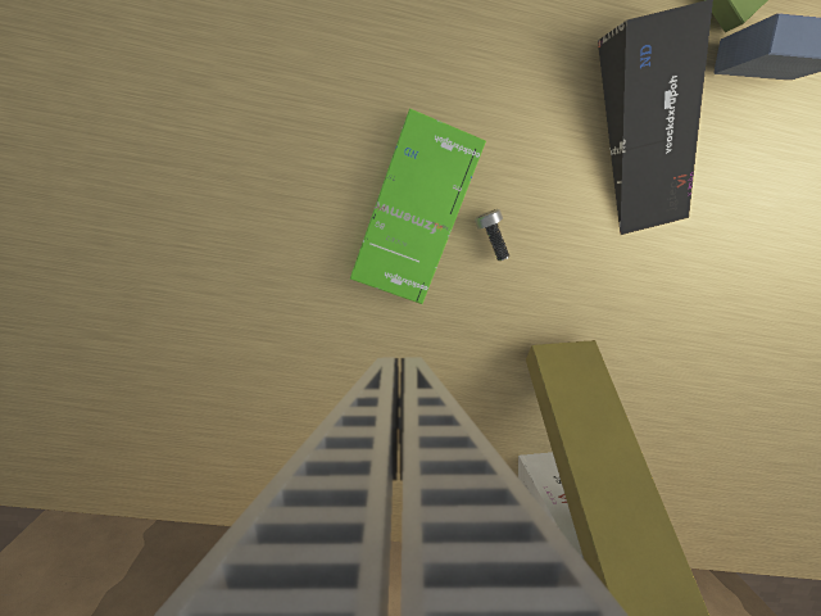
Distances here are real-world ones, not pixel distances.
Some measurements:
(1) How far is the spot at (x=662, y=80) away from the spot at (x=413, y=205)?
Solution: Approx. 17.6 centimeters.
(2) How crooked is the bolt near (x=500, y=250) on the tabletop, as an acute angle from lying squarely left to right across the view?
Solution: Approx. 66°.
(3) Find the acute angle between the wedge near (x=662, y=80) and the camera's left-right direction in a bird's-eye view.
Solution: Approx. 76°.
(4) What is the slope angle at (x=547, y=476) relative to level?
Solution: Approx. 90°.
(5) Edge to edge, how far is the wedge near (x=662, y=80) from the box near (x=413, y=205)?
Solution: Approx. 9.0 centimeters.
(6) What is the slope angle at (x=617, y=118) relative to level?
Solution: Approx. 89°.
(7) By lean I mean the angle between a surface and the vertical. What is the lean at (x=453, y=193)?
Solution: Approx. 90°.
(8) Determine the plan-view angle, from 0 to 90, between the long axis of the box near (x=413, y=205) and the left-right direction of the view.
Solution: Approx. 69°.
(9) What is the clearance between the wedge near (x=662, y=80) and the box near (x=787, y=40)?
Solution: Approx. 2.4 centimeters.
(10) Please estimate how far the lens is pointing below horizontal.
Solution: Approx. 75°.
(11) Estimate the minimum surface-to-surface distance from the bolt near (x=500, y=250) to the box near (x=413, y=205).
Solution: Approx. 1.4 centimeters.
